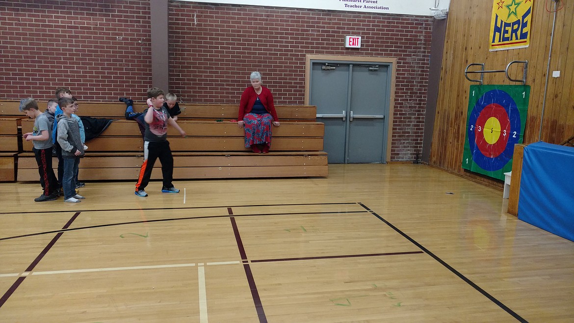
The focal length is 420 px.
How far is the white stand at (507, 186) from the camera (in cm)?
573.8
